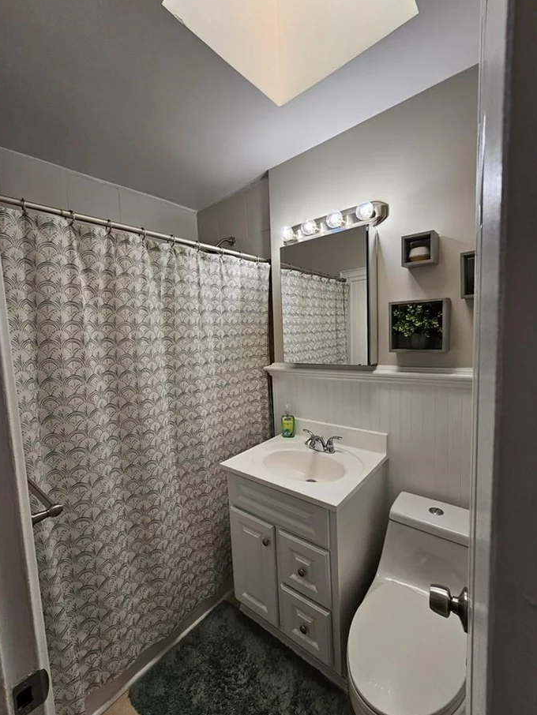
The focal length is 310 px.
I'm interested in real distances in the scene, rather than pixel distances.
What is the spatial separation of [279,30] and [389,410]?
1.58m

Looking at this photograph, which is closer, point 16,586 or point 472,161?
point 16,586

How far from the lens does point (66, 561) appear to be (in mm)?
1155

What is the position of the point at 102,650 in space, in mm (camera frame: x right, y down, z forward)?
(-671, 1182, 1242)

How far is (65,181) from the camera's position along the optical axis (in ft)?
5.17

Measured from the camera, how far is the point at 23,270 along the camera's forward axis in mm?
1023

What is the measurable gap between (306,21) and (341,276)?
92 centimetres

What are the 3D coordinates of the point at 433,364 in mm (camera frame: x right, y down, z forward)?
(724, 33, 1365)

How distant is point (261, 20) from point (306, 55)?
0.18m

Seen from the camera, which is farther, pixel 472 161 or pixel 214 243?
pixel 214 243

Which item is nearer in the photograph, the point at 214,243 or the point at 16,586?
the point at 16,586

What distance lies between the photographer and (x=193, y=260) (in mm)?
1539

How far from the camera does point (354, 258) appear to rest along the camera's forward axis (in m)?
1.50

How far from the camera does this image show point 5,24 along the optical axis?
875 mm

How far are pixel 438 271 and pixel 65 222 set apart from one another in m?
1.49

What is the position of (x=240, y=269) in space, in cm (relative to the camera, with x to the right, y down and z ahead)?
(-16, -50, 176)

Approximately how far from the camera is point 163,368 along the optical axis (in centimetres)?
143

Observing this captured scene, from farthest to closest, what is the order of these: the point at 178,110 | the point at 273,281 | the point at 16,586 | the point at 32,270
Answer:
the point at 273,281 → the point at 178,110 → the point at 32,270 → the point at 16,586

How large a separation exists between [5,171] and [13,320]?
90 cm

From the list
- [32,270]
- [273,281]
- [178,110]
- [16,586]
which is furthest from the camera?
[273,281]

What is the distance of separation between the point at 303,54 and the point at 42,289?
1.25 metres

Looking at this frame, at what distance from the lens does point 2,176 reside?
1383 mm

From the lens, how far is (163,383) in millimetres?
1425
